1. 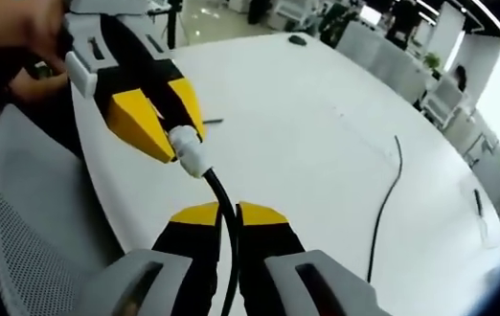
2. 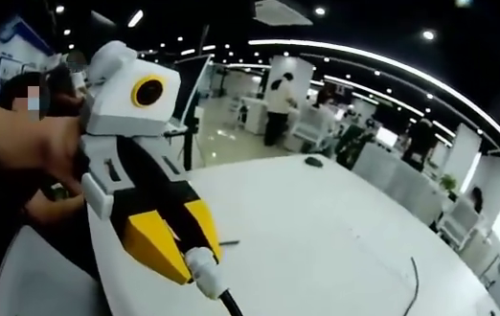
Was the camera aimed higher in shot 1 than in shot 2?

no

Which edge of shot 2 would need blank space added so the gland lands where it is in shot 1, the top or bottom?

bottom

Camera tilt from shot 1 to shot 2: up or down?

up

